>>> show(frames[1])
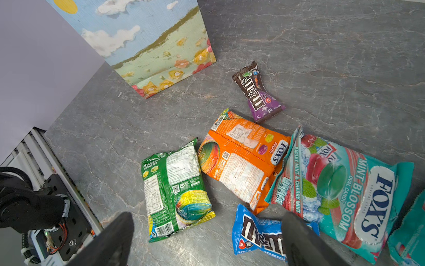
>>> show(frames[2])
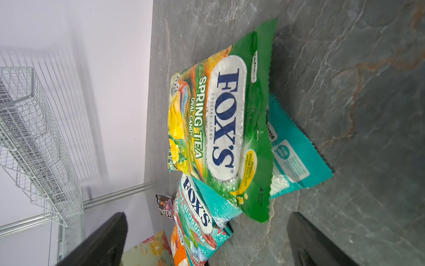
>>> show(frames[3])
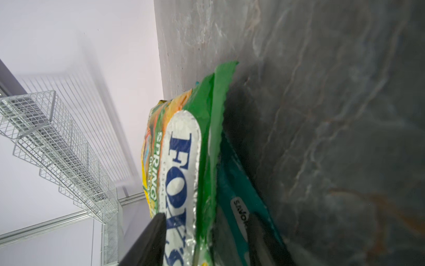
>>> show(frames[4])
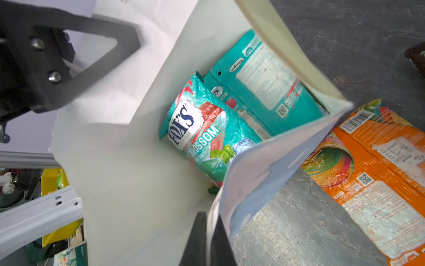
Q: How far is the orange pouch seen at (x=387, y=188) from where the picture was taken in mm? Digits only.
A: 208
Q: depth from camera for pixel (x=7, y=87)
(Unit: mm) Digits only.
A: 102
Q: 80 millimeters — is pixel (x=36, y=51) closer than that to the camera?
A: No
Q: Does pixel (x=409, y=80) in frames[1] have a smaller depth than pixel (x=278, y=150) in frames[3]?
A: No
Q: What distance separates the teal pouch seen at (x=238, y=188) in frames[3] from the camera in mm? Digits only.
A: 96
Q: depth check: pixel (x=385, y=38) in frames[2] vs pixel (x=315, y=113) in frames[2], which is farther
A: pixel (x=315, y=113) in frames[2]
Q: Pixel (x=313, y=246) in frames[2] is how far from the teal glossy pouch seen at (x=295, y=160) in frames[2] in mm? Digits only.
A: 67
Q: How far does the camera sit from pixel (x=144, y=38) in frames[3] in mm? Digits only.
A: 413
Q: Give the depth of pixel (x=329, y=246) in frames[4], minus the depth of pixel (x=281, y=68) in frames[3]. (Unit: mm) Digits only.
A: 192
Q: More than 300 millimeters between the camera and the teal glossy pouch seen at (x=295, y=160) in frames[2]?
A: No
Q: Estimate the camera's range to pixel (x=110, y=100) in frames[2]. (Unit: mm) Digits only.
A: 556
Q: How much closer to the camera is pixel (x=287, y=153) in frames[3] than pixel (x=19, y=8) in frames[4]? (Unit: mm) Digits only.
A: 28
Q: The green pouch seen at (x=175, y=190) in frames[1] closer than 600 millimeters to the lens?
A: Yes
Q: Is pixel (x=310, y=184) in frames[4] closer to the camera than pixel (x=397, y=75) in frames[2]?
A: No
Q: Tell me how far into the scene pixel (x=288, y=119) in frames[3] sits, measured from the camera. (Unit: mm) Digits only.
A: 66
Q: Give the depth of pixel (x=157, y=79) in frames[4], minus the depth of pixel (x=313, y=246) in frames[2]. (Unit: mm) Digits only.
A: 78
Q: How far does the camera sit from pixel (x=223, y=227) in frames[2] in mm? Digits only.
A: 225
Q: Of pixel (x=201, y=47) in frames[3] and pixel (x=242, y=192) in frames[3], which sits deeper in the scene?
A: pixel (x=201, y=47) in frames[3]
